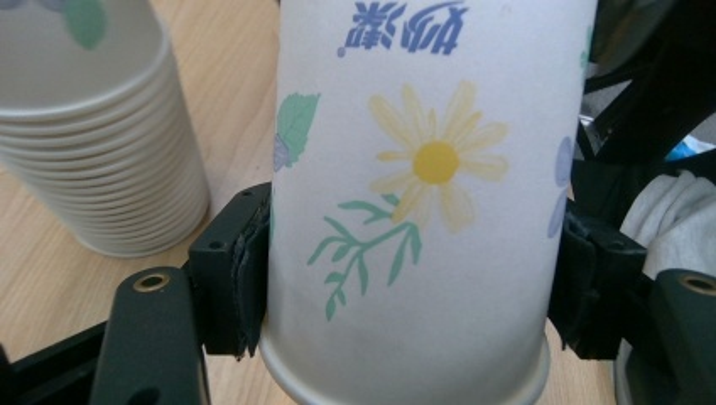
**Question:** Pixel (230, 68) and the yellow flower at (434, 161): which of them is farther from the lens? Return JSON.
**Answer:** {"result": "pixel (230, 68)"}

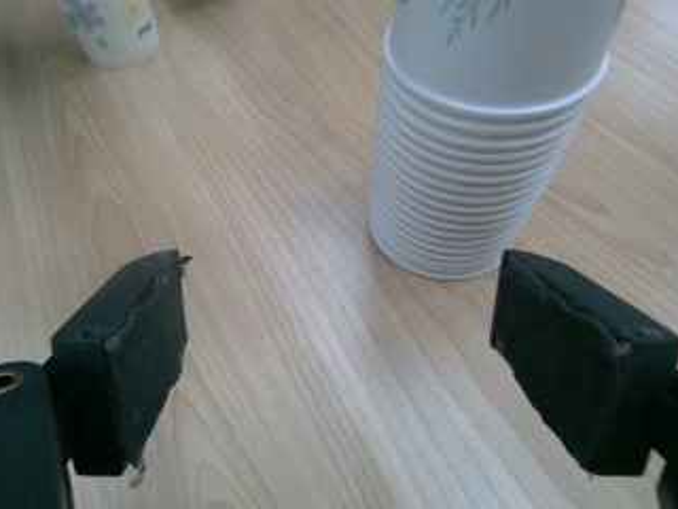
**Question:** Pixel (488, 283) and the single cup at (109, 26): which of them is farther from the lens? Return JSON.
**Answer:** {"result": "single cup at (109, 26)"}

